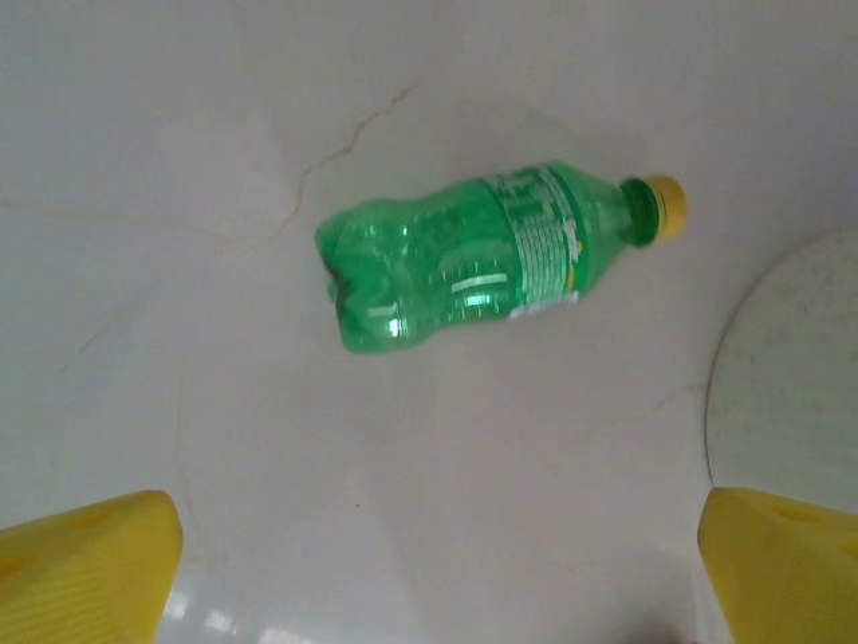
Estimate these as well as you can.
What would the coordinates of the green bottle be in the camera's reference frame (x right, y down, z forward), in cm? 3.4, -3.0, 19.8
